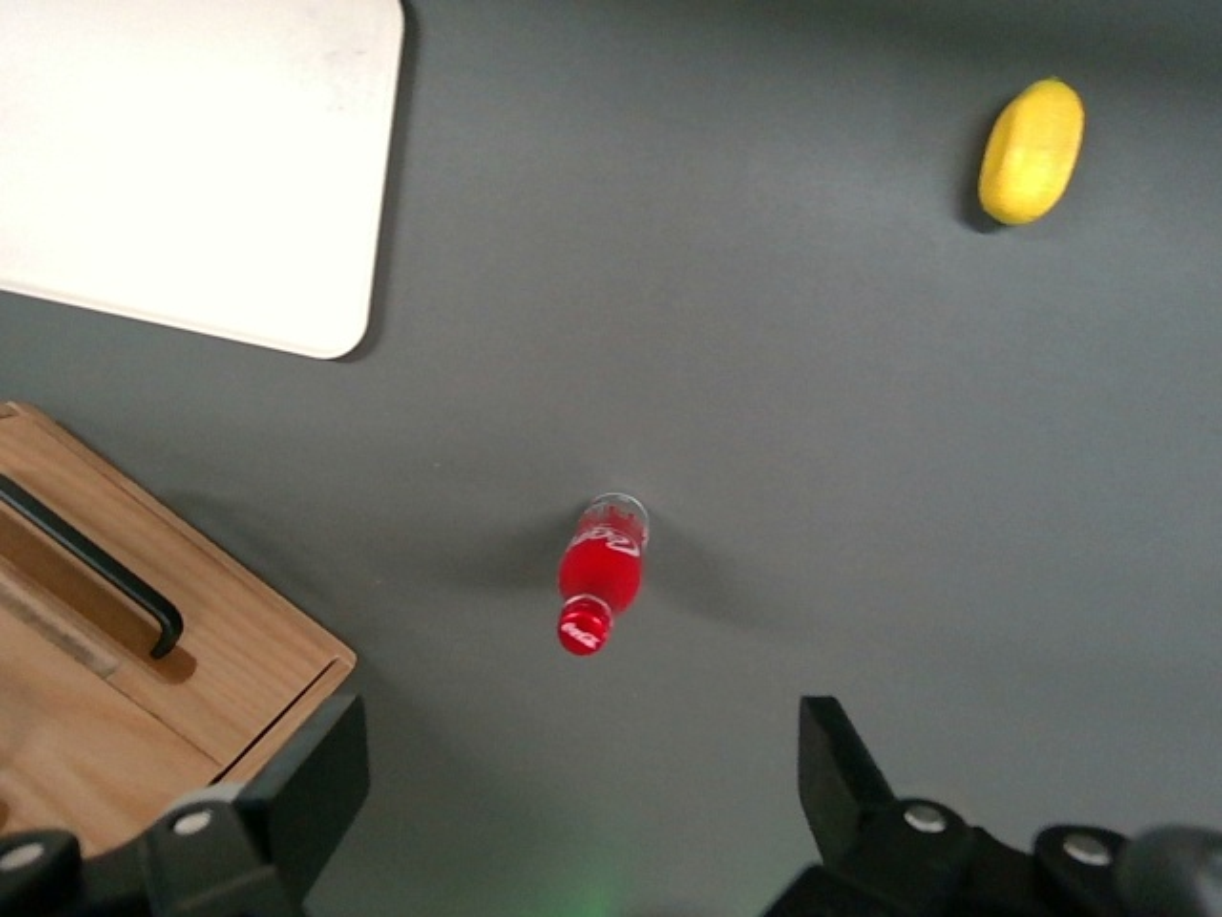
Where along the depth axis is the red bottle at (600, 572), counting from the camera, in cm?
The depth of the red bottle at (600, 572) is 44.6 cm.
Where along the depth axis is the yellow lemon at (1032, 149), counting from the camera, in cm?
The depth of the yellow lemon at (1032, 149) is 45.7 cm.
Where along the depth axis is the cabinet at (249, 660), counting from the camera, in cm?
The depth of the cabinet at (249, 660) is 53.4 cm.
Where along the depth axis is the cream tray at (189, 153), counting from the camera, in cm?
The depth of the cream tray at (189, 153) is 53.6 cm.
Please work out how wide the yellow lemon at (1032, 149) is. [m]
The real-world width of the yellow lemon at (1032, 149) is close to 0.056 m.
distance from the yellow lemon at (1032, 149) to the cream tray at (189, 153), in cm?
The distance separating the yellow lemon at (1032, 149) and the cream tray at (189, 153) is roughly 58.1 cm.
